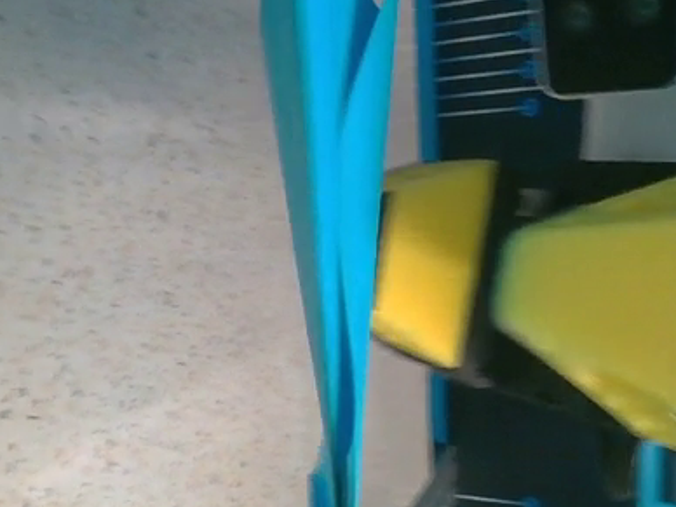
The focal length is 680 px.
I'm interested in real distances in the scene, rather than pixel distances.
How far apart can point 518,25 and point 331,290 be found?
69.0 centimetres

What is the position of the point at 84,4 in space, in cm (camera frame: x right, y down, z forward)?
(-9.6, -9.4, 26.1)

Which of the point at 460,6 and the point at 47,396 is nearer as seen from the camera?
the point at 47,396

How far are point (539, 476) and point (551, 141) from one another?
0.35m

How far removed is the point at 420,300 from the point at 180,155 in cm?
18.2

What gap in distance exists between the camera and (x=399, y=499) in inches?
23.50

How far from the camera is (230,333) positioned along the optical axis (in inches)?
13.74

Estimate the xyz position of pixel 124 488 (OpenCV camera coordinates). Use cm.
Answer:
(-8.8, 9.7, 27.3)

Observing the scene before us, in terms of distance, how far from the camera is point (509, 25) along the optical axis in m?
0.70

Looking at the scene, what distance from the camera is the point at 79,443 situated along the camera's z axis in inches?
9.87

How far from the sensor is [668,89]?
16.8 cm

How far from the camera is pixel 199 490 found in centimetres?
31.9

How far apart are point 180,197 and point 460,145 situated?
469mm

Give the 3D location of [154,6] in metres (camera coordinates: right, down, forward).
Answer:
(-0.079, -0.106, 0.299)

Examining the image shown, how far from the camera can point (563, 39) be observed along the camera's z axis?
16.8cm

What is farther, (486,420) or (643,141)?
(486,420)

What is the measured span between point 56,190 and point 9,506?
11.1 cm

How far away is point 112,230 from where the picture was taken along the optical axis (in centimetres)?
27.2

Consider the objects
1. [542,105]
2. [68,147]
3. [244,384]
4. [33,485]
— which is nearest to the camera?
[33,485]

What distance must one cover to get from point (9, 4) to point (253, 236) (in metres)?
0.17

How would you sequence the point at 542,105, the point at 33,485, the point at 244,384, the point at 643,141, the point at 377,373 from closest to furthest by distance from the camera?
the point at 643,141, the point at 33,485, the point at 244,384, the point at 377,373, the point at 542,105

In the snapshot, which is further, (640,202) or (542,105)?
(542,105)

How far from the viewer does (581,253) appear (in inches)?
4.28
